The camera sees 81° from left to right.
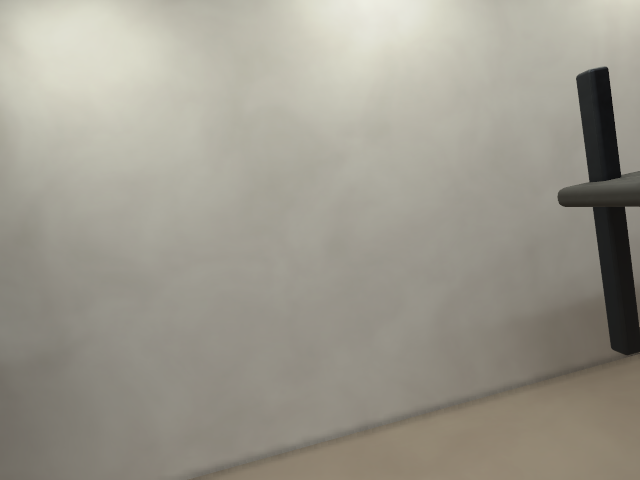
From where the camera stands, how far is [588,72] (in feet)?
2.822

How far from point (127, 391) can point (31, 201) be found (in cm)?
70.7

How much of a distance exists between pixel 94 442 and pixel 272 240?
93.1 cm

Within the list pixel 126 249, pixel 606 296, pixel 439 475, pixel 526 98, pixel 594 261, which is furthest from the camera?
pixel 594 261

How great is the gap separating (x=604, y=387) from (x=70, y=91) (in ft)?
6.925

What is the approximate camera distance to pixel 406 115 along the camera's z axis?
4.394 ft

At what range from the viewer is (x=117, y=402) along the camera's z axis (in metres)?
1.298

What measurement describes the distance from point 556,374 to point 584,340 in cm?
17.7

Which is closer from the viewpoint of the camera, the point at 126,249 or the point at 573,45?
the point at 126,249

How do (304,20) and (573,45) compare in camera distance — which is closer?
(304,20)

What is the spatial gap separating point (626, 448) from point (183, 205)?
5.062 feet

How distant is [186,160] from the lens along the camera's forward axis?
4.135 feet

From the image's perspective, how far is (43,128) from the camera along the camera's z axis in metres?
1.199

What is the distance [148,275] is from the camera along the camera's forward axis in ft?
4.186

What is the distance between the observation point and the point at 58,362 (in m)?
1.263

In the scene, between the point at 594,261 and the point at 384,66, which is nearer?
the point at 384,66

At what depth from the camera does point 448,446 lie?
124.4 cm

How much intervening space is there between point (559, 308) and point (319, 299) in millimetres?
954

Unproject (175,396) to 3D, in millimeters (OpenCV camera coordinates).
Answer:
(-509, 551, 1321)

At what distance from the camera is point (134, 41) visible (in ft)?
3.973

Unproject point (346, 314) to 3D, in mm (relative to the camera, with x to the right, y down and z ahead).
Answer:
(97, 273, 1372)

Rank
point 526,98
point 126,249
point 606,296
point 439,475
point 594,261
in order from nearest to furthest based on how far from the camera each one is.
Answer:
1. point 606,296
2. point 439,475
3. point 126,249
4. point 526,98
5. point 594,261

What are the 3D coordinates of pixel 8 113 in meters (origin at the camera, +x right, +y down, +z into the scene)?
(-0.983, -0.399, 1.184)
